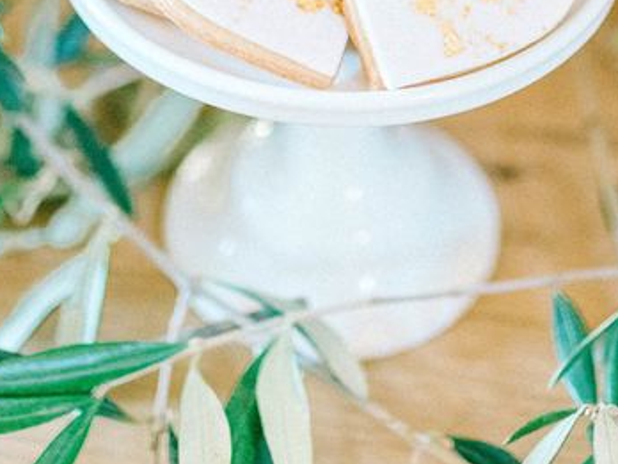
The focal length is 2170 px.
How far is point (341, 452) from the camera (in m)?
0.736
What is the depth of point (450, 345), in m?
0.771
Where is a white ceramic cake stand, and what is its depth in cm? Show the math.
Location: (345, 150)
Edges: (169, 198), (601, 22)
Size in pixels = √((601 - 169)² + (198 - 22)²) = 466 px
True size ≈ 16.3 cm
Distance from the camera = focal length · true size / size in pixels = 2170 · 16.3 / 466 = 75.9 cm
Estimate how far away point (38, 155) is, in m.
0.778
